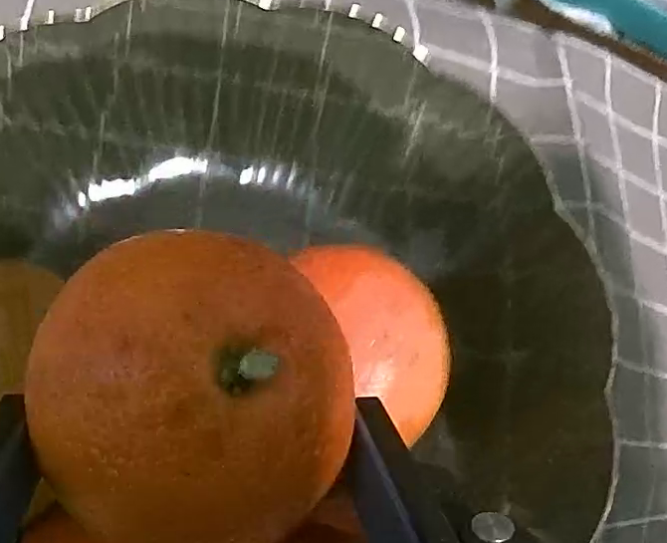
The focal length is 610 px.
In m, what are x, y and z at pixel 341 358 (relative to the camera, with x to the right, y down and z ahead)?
(0.002, 0.015, 0.105)

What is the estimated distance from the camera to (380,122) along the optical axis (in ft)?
0.692

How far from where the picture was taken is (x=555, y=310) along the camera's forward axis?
19.5 centimetres

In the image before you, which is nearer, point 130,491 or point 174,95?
point 130,491

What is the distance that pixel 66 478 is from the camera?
0.087 m

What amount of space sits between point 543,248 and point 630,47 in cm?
36.2

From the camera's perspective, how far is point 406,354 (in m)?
0.161

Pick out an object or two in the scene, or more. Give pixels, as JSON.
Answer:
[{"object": "dark glass dish", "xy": [211, 92]}]

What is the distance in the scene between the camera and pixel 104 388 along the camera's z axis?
84mm

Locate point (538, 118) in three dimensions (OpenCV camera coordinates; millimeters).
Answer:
(96, -67, 263)

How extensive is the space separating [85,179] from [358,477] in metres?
0.147

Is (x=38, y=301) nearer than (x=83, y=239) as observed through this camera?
Yes

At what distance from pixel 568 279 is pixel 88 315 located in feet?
0.513

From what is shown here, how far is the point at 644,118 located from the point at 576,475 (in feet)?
0.705

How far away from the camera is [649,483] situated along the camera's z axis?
0.227 m

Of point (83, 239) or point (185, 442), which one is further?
point (83, 239)

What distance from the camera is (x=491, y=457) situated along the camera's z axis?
0.199m

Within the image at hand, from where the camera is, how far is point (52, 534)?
132 millimetres
